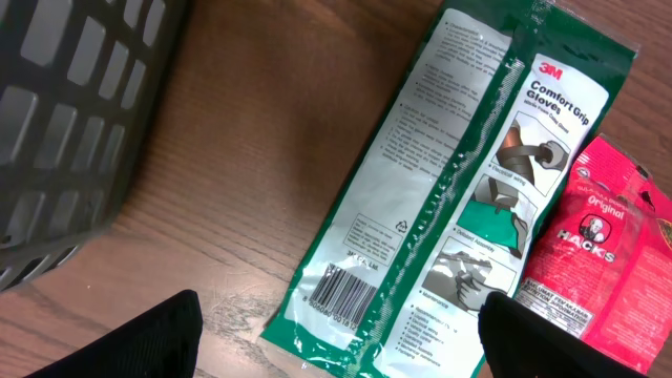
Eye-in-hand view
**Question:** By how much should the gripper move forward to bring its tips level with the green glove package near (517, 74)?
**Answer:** 17.1 cm

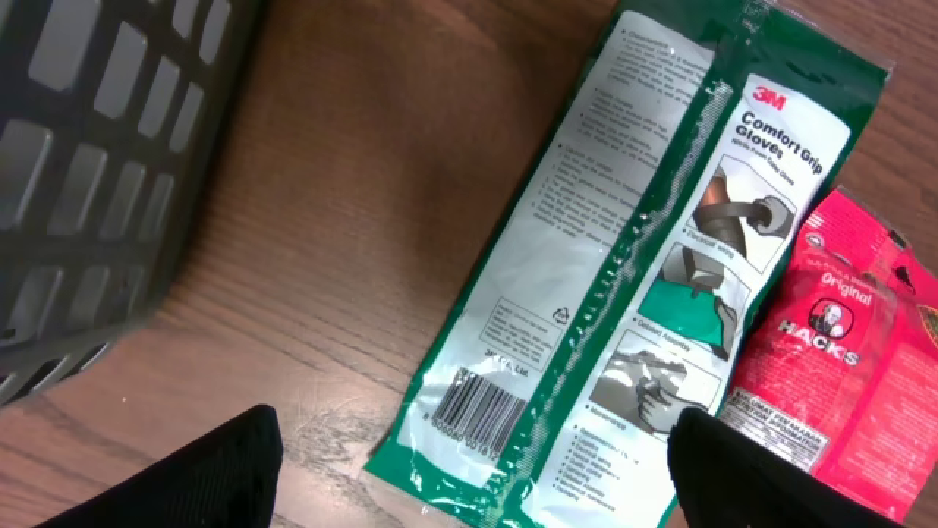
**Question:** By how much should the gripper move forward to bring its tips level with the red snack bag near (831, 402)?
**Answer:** 9.4 cm

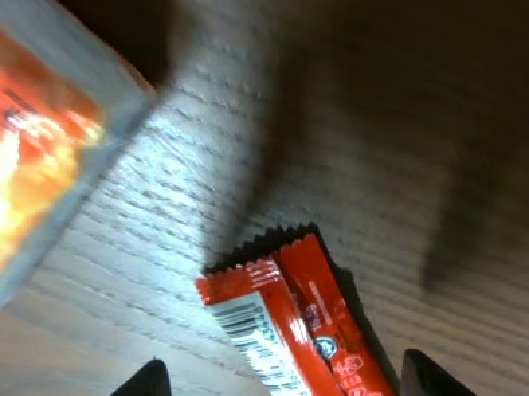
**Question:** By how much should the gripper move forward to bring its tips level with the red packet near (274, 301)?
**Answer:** 1.8 cm

